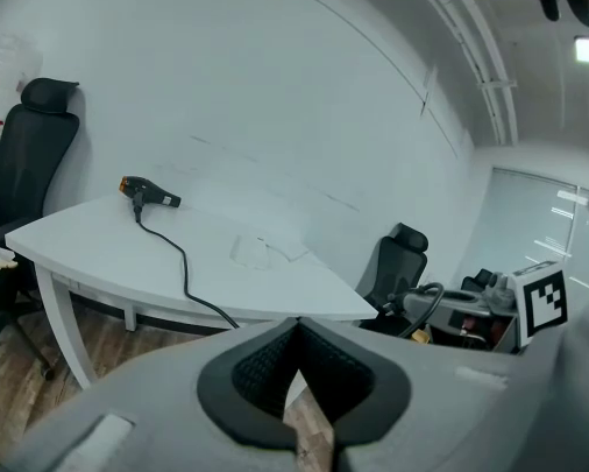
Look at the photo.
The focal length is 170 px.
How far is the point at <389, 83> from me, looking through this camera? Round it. The estimated depth of the point at <389, 83> from the camera is 87 cm.
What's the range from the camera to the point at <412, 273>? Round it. The point at <412, 273> is at a depth of 130 cm.
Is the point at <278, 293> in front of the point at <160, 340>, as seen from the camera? Yes.
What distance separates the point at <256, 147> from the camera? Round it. In camera coordinates, the point at <256, 147> has a depth of 75 cm.
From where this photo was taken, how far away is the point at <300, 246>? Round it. The range from the camera to the point at <300, 246> is 91 cm.
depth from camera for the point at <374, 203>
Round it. The z-distance from the camera to the point at <374, 203> is 113 cm.
